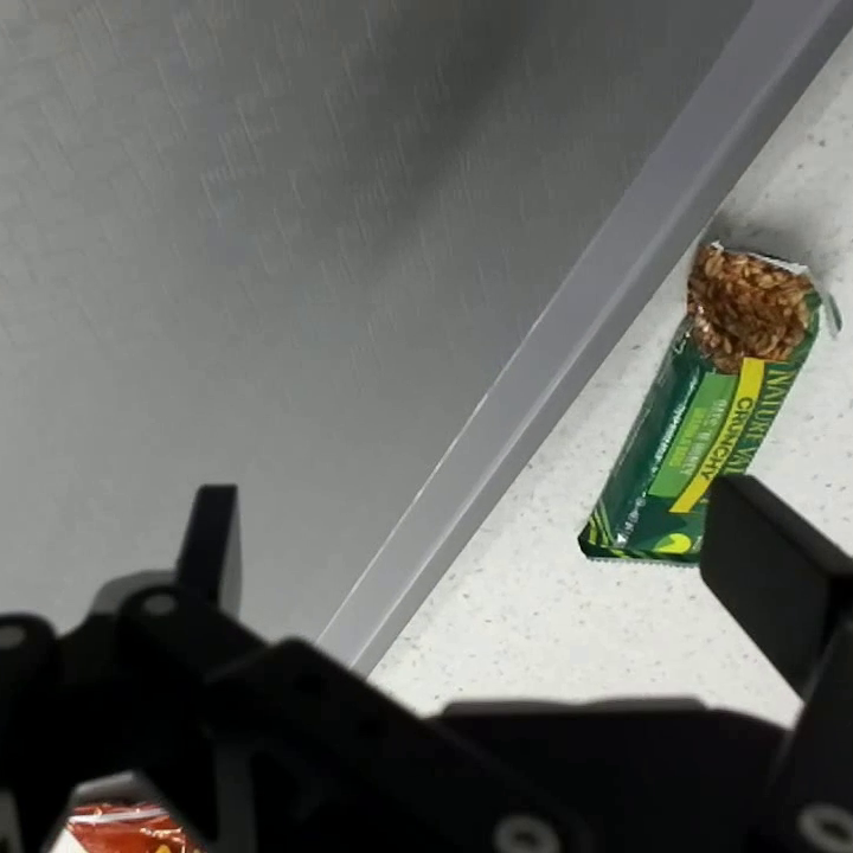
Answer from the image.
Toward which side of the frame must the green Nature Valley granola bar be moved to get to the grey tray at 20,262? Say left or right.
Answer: left
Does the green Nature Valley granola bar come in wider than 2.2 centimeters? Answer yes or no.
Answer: yes
